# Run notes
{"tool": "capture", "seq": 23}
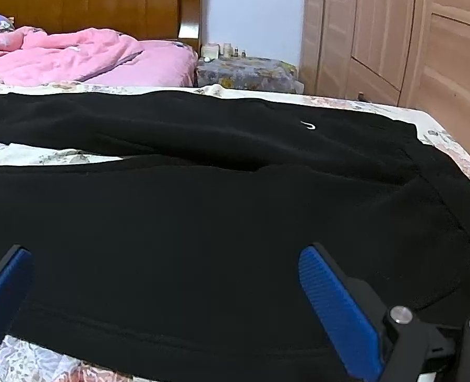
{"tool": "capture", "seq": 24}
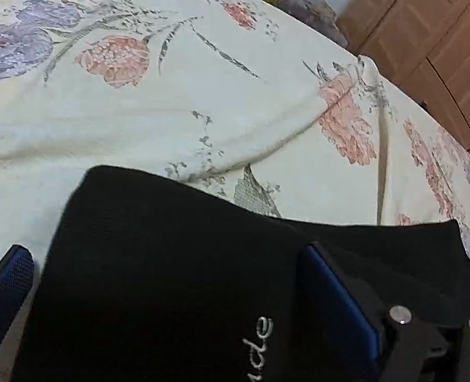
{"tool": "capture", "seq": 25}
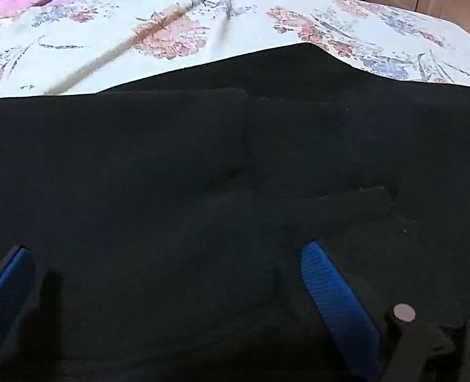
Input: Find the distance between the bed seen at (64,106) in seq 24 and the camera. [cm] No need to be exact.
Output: 15
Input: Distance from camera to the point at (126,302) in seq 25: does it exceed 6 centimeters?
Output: Yes
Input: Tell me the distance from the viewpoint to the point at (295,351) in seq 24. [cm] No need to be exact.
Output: 11
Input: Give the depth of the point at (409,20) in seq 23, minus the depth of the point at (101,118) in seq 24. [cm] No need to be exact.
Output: 51
